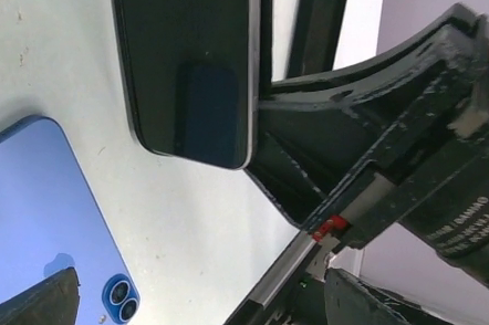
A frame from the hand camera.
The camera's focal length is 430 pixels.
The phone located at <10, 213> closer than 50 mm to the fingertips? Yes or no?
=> No.
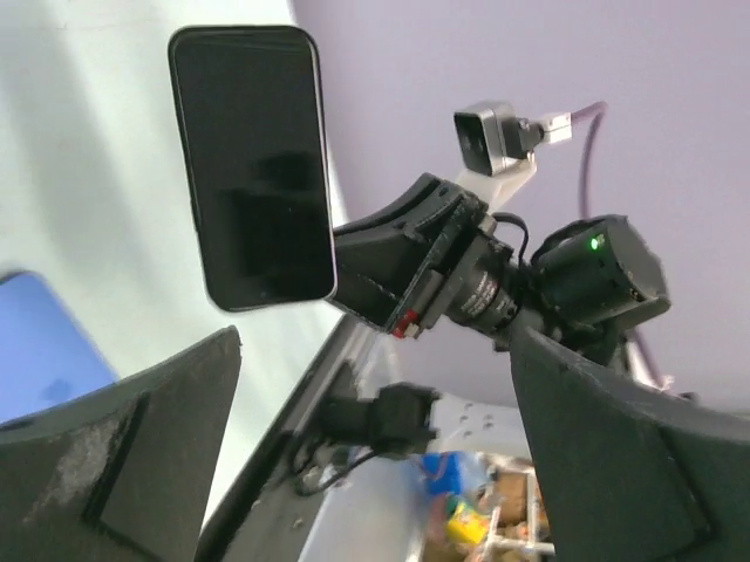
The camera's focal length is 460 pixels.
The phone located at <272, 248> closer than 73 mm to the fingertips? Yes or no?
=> No.
